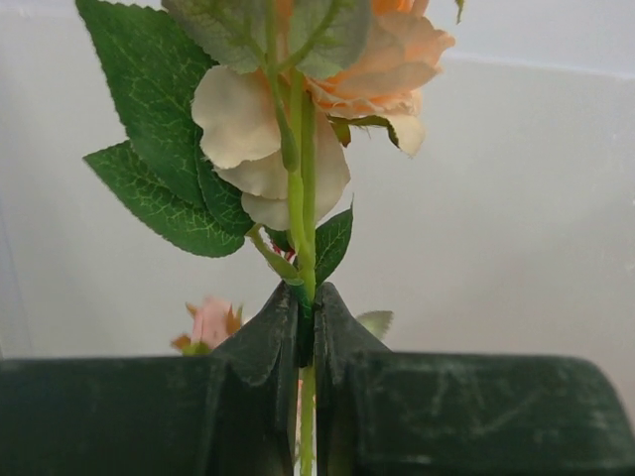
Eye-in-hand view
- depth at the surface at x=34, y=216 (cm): 46.7
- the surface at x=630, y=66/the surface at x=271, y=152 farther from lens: surface at x=630, y=66
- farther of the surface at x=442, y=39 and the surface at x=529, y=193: surface at x=529, y=193
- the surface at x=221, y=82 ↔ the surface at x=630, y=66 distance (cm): 47.4
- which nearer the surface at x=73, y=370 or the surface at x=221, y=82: surface at x=73, y=370
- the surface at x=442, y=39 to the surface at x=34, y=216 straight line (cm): 50.7
